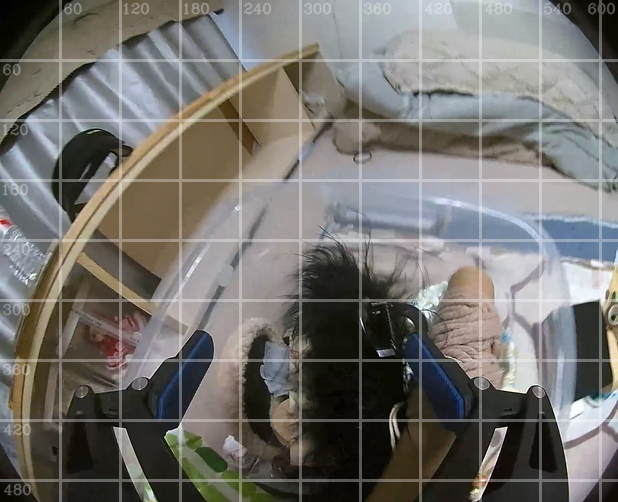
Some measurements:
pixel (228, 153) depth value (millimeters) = 715
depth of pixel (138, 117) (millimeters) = 451
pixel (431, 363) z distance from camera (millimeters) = 81
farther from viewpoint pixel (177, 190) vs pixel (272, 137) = pixel (272, 137)
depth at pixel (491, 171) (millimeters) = 378
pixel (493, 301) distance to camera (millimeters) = 117
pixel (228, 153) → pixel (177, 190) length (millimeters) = 242
